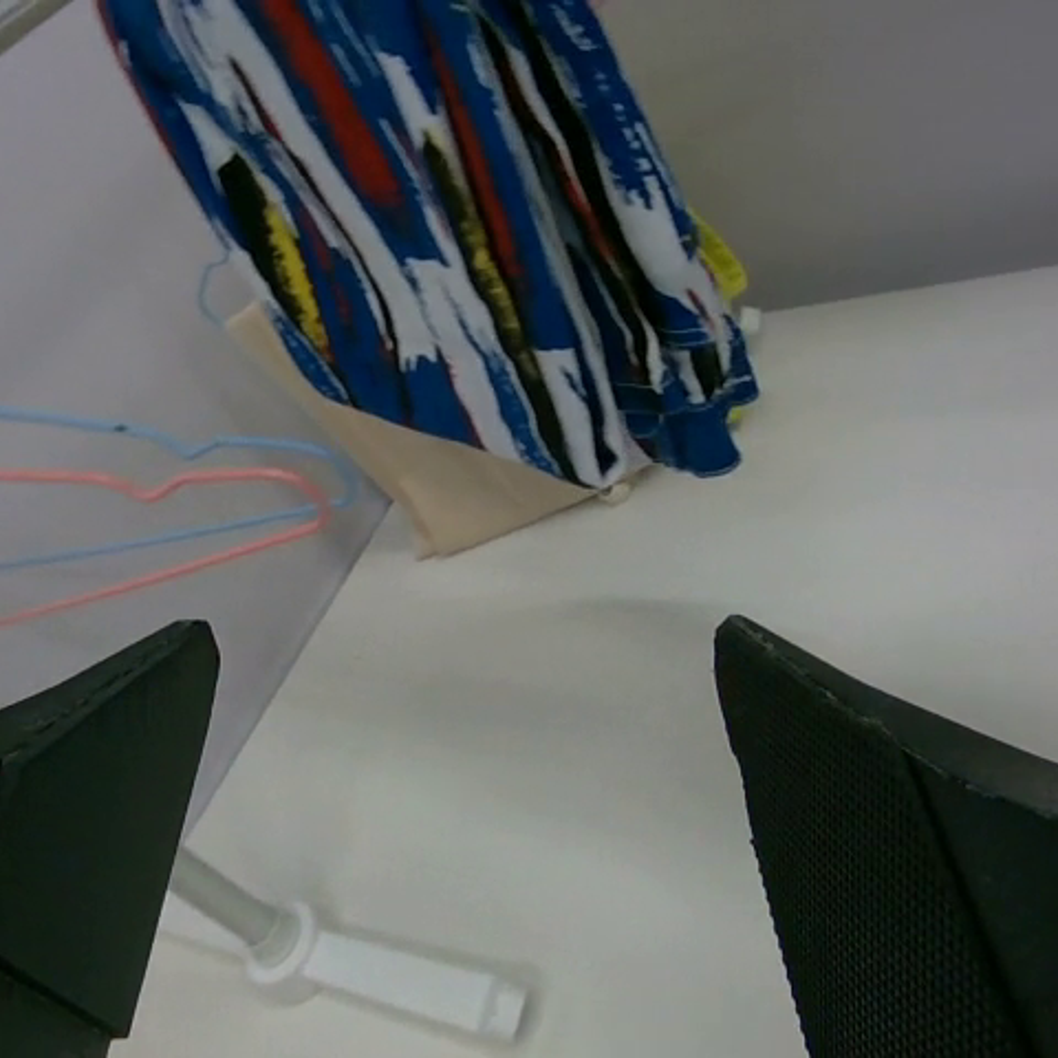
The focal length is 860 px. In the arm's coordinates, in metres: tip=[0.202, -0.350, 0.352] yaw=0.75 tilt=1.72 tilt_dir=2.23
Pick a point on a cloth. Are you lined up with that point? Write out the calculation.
Cloth: pixel (433, 177)
Spot straight below the gripper: below the picture
Gap right in the picture ≈ -0.007 m
Gap up in the picture ≈ 0.235 m
Picture right, in the arm's axes = (cos(yaw), sin(yaw)) = (cos(0.75), sin(0.75)) = (0.732, 0.682)
Picture up, in the arm's axes = (-sin(yaw), cos(yaw)) = (-0.682, 0.732)
Move = gap right × picture right + gap up × picture up = -0.007 × (0.732, 0.682) + 0.235 × (-0.682, 0.732) = (-0.165, 0.167) m
New position = tip + move = (0.202, -0.350) + (-0.165, 0.167) = (0.037, -0.183) m
Distance to move = √((-0.165)² + 0.167²) = 0.235 m
Lined up (within 0.02 m)? 0.235 ≥ 0.02, so no
